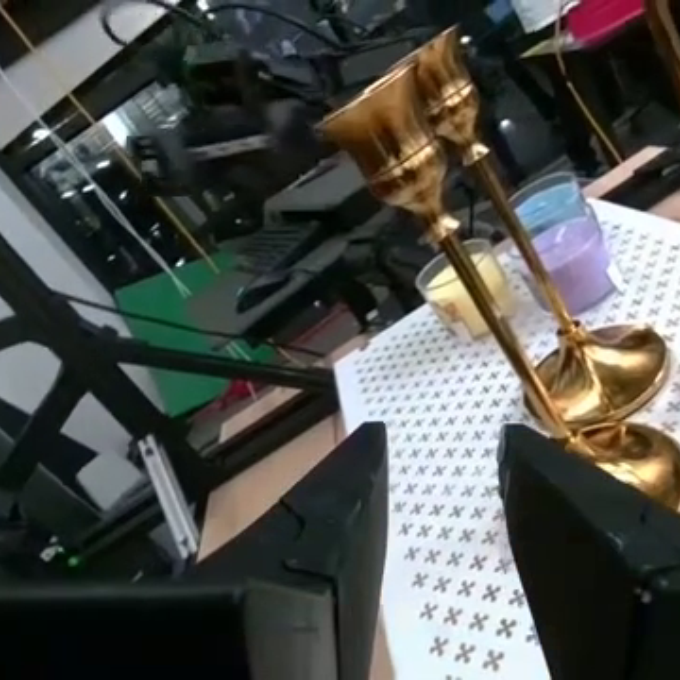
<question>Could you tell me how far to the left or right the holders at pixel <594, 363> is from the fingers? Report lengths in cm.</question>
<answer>I'd say 7.4 centimeters to the right.</answer>
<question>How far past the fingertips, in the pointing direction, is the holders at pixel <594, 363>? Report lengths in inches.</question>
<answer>5.6 inches from the fingertips.</answer>
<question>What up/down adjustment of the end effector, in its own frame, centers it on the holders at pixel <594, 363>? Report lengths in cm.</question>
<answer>Move 4.3 centimeters down.</answer>
